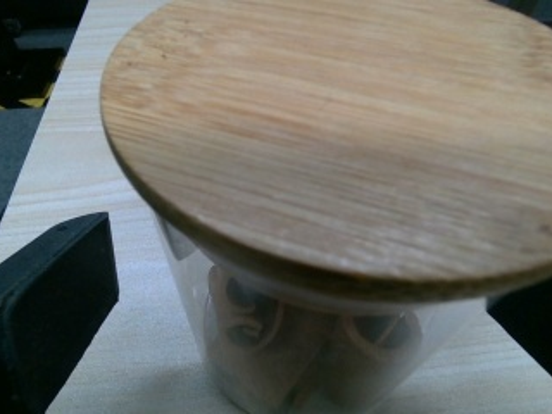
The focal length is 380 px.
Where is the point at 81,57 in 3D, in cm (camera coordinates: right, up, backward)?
(-11.3, 8.7, -21.3)

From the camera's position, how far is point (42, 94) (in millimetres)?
1055

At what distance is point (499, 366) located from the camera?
0.115 meters

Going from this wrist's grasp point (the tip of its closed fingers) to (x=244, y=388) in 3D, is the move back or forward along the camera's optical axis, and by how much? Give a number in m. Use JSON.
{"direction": "back", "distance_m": 0.030}

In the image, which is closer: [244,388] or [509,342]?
[244,388]

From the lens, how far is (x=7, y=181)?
869mm

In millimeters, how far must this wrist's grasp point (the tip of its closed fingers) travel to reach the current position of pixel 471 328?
66

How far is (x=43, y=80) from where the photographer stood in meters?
1.088

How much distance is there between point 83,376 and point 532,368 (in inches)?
5.27

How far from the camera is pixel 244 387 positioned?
0.271 ft

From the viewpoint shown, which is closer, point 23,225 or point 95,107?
point 23,225

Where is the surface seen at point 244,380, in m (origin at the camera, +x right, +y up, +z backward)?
(-0.007, -0.037, -0.079)

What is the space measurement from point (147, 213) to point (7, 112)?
116.1 centimetres

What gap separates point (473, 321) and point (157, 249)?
0.110 meters

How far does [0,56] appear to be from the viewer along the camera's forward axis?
1094 mm

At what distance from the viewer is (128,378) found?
107 mm

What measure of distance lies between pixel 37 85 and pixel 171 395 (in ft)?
4.105

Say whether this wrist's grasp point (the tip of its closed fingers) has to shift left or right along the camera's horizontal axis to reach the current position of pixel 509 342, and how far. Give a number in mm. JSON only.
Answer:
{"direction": "right", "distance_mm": 68}

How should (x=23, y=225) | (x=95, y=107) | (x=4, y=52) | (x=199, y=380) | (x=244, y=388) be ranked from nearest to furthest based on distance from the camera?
1. (x=244, y=388)
2. (x=199, y=380)
3. (x=23, y=225)
4. (x=95, y=107)
5. (x=4, y=52)

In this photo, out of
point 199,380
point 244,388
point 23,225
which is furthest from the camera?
point 23,225

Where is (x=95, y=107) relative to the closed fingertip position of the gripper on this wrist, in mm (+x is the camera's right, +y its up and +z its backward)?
(-96, 58, -71)

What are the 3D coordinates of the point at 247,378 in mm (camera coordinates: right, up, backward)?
(-6, -35, -75)

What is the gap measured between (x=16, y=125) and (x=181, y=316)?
3.743 feet

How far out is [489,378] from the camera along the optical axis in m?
0.113

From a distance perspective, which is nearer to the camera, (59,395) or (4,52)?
(59,395)

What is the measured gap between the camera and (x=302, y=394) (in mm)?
71

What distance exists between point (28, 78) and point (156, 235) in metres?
1.249
